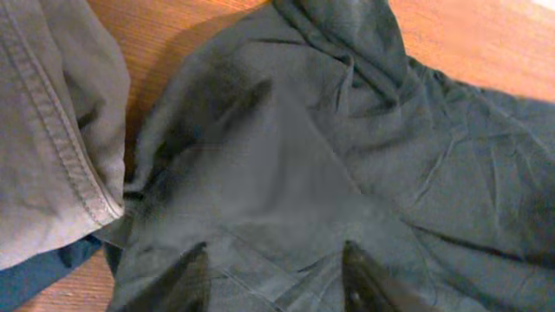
<question>To slide the dark cloth @ (x=28, y=277) away from the centre of the photo, which side of it should you push on, left or right? Return JSON.</question>
<answer>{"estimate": "right"}</answer>
<question>Suppose the planner mirrors the frame horizontally. Which side, left or right, holds the dark cloth @ (x=28, y=277)? Return JSON.</question>
<answer>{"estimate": "right"}</answer>
<question>For a grab at the centre of this view, which way would the grab be too far relative to the grey garment @ (x=64, y=76), left or right? Return JSON.</question>
<answer>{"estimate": "right"}</answer>
